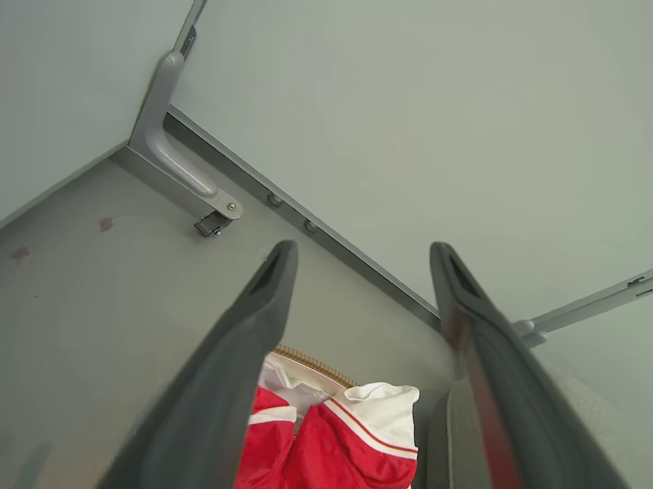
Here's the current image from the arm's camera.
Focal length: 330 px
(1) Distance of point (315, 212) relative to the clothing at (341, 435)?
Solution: The clothing at (341, 435) and point (315, 212) are 43.1cm apart.
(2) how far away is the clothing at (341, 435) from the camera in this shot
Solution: Measured from the camera, the clothing at (341, 435) is 42.7cm away.
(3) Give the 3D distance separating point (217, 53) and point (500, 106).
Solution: The segment joining point (217, 53) and point (500, 106) has a length of 46.6cm.
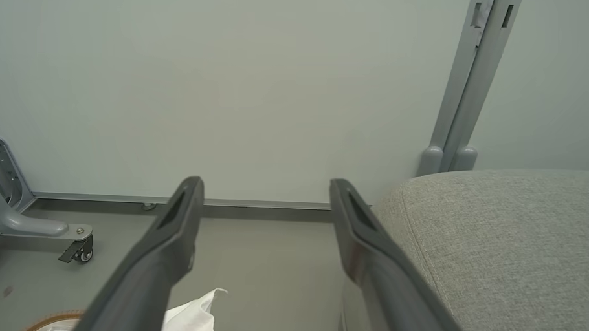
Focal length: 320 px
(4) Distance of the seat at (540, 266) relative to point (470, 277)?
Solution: Point (470, 277) and the seat at (540, 266) are 5.4cm apart.
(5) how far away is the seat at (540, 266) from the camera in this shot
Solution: Measured from the camera, the seat at (540, 266) is 27.2cm away.
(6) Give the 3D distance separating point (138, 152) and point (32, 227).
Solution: The segment joining point (138, 152) and point (32, 227) has a length of 28.0cm.
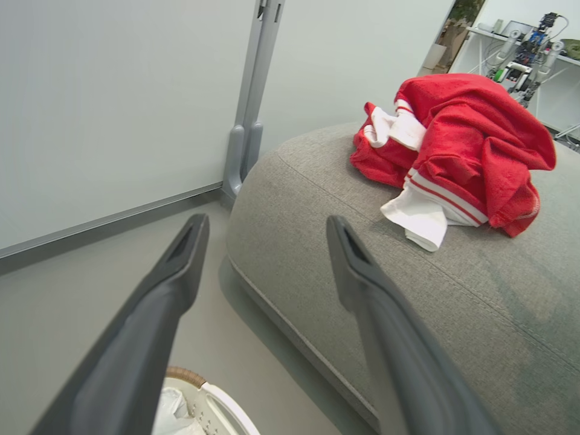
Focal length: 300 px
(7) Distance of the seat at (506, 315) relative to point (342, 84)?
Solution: Point (342, 84) and the seat at (506, 315) are 80.6cm apart.
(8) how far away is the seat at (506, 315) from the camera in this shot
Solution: Measured from the camera, the seat at (506, 315) is 30.2cm away.
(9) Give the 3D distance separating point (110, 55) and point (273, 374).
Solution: The segment joining point (110, 55) and point (273, 374) has a length of 57.3cm.
